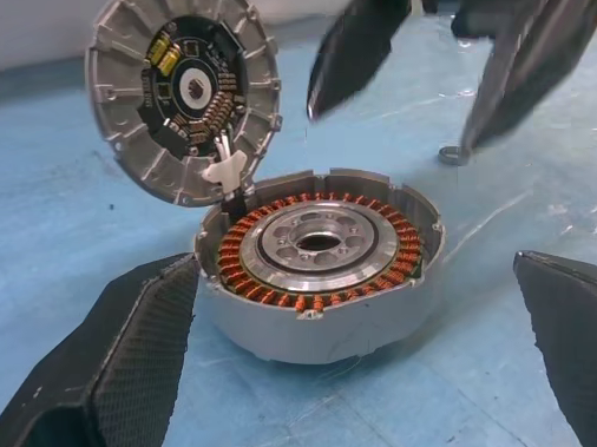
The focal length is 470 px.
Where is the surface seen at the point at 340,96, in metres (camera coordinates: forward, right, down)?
(0.177, 0.016, -0.048)

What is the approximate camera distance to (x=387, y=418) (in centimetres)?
14.7

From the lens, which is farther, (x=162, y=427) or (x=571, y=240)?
(x=571, y=240)

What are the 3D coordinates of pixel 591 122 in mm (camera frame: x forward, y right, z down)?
(353, 229, -79)

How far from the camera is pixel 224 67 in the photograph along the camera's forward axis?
197mm

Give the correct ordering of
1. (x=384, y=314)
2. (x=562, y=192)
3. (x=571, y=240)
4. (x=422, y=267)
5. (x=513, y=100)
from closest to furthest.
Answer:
(x=513, y=100), (x=384, y=314), (x=422, y=267), (x=571, y=240), (x=562, y=192)

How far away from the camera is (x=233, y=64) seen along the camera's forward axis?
0.656 feet

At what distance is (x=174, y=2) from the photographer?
0.556 feet

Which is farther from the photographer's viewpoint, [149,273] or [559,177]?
[559,177]

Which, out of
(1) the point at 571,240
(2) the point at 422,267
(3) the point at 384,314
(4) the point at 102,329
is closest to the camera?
(4) the point at 102,329

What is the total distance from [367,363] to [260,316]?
0.155 ft

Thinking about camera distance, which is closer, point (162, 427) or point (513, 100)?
point (162, 427)

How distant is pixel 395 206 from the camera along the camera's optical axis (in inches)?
7.81

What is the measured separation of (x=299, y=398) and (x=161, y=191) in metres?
0.091

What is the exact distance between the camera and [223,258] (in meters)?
0.175

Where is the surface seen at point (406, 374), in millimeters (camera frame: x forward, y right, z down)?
(161, 38, 53)

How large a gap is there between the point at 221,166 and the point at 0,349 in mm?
113

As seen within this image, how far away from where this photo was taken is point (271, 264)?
0.168 m

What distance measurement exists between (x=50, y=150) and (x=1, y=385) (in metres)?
0.233

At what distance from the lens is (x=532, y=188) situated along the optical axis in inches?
10.60

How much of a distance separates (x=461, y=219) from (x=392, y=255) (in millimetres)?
93

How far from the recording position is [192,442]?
14.3 cm

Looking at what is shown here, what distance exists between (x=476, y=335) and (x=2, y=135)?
39.1 centimetres
